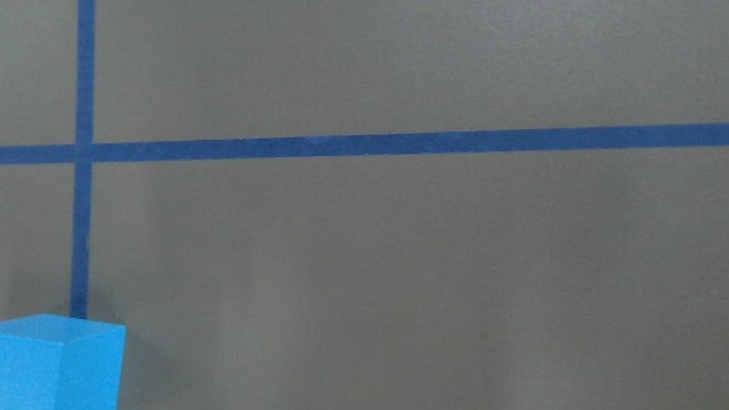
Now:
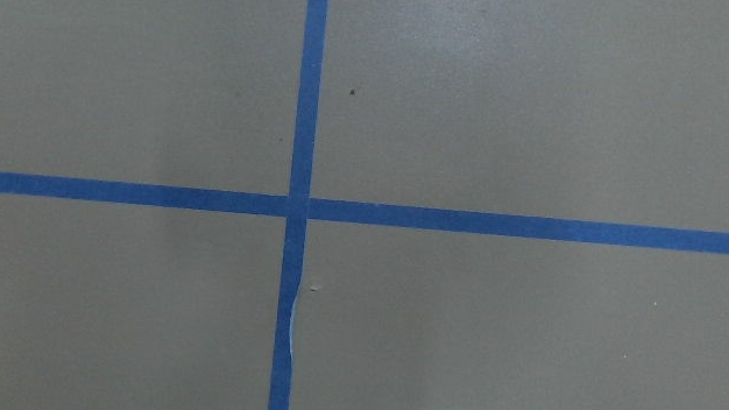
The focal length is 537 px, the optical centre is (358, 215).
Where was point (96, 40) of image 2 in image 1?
out of view
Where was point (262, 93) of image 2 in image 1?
out of view
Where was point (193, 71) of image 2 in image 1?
out of view
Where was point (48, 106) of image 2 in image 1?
[626, 53]
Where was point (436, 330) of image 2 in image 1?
out of view
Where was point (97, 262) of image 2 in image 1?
[704, 214]
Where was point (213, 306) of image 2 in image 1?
out of view
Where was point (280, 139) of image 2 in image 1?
out of view
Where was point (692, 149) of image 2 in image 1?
out of view
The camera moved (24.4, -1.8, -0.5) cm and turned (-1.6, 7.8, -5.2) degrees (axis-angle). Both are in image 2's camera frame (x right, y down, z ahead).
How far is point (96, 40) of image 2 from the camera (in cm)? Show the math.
Same point in image 1: out of view, so can't triangulate
Depth by eye ≈ 26.0 cm
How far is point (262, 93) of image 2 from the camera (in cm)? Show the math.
Same point in image 1: out of view, so can't triangulate
Depth by eye ≈ 25.9 cm
